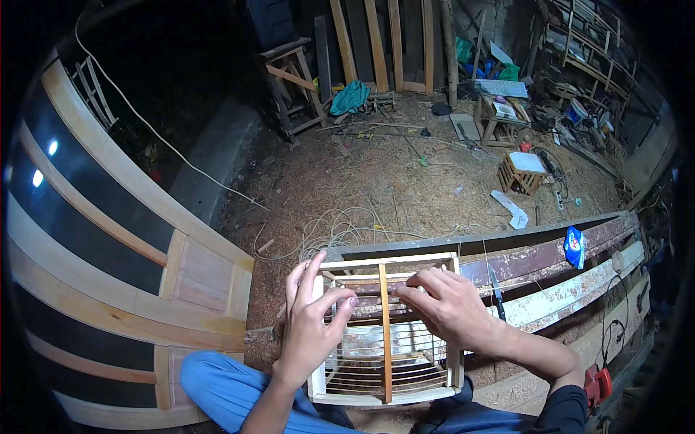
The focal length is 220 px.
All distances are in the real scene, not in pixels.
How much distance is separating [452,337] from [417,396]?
11.0 centimetres

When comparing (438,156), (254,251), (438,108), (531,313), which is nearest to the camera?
(531,313)

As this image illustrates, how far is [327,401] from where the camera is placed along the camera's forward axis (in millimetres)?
239

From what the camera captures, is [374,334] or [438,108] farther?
[438,108]

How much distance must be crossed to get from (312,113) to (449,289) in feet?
7.231

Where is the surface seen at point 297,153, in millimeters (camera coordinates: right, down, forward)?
(-456, -597, 1899)

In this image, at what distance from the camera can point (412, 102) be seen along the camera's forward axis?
6.476ft

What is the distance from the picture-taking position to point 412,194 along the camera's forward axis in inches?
56.84

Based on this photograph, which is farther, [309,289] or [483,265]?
[483,265]

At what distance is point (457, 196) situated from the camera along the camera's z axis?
1391 millimetres

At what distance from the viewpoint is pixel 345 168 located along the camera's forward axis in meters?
1.651

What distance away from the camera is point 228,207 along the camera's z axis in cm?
174.4

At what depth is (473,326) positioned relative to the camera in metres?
0.213

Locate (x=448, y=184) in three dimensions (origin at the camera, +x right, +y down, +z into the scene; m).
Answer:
(0.709, -0.256, 1.451)

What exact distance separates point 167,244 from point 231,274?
0.478 meters

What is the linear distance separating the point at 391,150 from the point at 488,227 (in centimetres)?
93.1

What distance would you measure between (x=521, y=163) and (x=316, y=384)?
4.913ft

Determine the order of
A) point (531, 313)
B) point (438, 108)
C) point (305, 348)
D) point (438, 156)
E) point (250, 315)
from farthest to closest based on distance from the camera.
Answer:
1. point (438, 108)
2. point (438, 156)
3. point (250, 315)
4. point (531, 313)
5. point (305, 348)

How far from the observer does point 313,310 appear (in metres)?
0.251

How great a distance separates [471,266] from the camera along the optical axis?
24.46 inches

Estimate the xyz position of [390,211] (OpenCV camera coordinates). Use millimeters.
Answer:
(268, -56, 1416)

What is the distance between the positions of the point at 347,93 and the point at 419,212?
1.344 m

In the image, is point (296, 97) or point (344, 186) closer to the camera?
point (344, 186)
